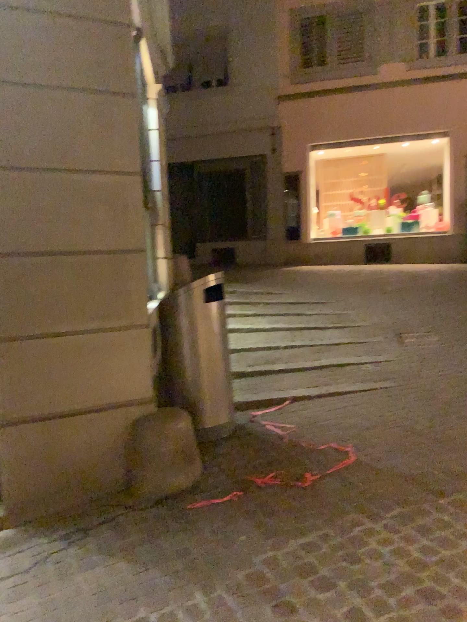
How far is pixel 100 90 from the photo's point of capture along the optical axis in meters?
3.06

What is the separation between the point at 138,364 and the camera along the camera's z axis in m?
3.27

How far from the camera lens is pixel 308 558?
2.34 meters

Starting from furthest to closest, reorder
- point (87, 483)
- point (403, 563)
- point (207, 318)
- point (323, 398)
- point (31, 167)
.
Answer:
point (323, 398)
point (207, 318)
point (87, 483)
point (31, 167)
point (403, 563)

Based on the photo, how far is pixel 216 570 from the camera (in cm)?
235

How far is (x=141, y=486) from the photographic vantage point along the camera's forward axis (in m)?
3.14

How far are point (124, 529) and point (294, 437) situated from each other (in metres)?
1.33

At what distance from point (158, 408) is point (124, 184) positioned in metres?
1.44

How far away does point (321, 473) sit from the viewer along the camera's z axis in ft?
10.1

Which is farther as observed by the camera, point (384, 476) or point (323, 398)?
point (323, 398)

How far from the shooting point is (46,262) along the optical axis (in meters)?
2.99

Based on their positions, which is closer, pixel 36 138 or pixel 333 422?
pixel 36 138

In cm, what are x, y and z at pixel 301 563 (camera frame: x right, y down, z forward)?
(31, 116, 232)

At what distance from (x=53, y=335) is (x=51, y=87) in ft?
4.65

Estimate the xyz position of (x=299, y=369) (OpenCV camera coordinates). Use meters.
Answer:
(0.63, 0.61, 4.88)

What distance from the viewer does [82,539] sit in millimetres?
2729

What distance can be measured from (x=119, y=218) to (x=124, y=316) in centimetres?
60

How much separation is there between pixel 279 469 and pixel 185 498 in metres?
0.61

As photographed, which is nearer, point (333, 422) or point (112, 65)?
point (112, 65)

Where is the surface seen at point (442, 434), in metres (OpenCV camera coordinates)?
(1.38, 0.86, 3.39)

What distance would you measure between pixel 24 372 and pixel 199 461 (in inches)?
48.5

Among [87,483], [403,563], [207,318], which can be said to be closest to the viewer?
[403,563]

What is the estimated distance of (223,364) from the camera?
3.75 metres
